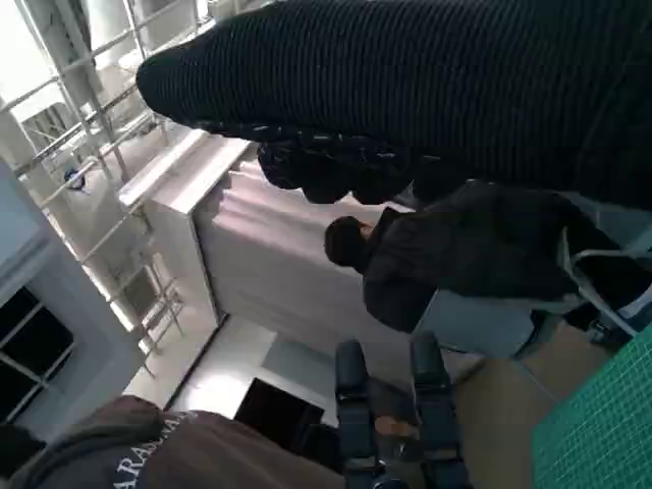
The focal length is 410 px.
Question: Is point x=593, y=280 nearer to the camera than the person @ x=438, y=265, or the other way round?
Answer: the person @ x=438, y=265

